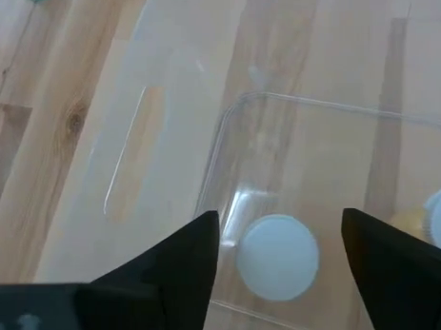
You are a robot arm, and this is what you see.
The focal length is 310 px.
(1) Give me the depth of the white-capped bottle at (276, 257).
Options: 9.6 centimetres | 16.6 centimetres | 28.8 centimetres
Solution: 9.6 centimetres
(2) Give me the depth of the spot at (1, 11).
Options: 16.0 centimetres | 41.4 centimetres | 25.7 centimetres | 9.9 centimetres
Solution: 25.7 centimetres
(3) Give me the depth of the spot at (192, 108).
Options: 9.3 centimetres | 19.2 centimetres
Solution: 19.2 centimetres
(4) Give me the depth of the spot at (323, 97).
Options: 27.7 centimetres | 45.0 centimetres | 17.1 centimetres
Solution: 17.1 centimetres
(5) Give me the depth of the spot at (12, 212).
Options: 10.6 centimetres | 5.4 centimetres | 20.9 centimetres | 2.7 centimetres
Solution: 20.9 centimetres
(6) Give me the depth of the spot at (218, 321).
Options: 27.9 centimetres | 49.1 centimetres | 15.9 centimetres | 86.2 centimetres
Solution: 15.9 centimetres
